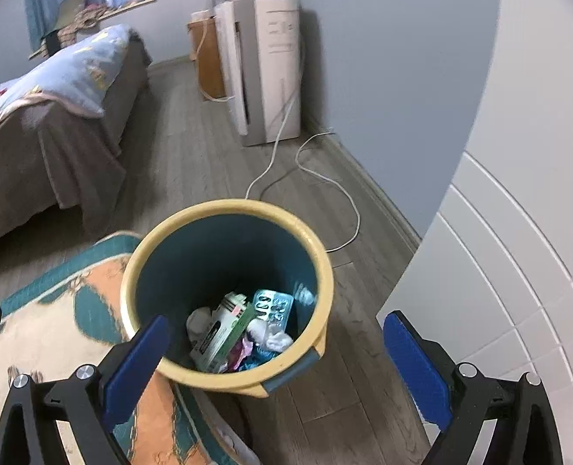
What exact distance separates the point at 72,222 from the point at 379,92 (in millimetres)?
1055

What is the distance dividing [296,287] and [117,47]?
1440mm

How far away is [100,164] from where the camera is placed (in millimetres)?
672

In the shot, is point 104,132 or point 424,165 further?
point 104,132

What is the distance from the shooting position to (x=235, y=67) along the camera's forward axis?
74.2cm

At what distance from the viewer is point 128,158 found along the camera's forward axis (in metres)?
0.985

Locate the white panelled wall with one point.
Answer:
[540, 262]

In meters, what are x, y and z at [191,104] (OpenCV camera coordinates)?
(-0.538, -0.747, 1.347)

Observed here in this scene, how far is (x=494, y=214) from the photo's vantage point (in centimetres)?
20.1

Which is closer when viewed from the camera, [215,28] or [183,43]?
[215,28]

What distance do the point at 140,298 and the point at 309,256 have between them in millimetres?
220

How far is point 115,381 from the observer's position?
5.8 centimetres

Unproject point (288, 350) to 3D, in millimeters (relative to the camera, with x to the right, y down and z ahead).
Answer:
(2, 114, 240)

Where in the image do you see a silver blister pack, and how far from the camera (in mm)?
(275, 306), 430 mm

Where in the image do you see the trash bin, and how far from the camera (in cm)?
[325,280], 29.5 cm

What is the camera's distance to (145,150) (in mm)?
1020

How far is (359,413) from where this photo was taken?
0.393 metres

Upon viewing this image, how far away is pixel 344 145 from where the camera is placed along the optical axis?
80.9cm

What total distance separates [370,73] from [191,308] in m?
0.655

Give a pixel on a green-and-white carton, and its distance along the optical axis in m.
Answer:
[223, 332], 0.377 m

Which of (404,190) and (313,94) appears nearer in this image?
(404,190)

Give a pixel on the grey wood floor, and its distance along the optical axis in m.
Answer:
(202, 140), 1.030 m
